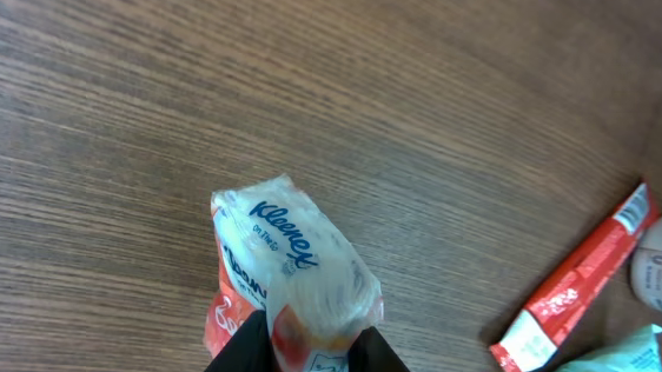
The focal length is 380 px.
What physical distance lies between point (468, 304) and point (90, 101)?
20.0 centimetres

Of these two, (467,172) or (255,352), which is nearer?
(255,352)

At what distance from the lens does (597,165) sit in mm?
239

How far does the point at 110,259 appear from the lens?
0.134 meters

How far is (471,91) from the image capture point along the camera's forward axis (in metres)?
0.193

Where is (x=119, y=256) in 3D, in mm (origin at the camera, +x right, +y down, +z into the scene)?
(-78, 26, 135)

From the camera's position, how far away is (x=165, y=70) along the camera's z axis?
0.440 ft

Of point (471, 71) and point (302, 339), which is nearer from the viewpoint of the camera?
point (302, 339)

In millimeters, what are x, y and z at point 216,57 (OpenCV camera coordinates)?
(-43, -48, 141)

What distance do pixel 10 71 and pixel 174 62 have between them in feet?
0.166

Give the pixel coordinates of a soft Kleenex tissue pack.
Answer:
(288, 254)

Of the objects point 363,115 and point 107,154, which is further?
point 363,115

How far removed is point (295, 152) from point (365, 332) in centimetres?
9.3

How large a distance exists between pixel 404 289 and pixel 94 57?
0.538 ft

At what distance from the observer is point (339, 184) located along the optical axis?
169 millimetres

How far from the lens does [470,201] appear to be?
20.1cm

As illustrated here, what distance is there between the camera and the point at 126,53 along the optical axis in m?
0.128

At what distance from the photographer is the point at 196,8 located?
0.136 metres
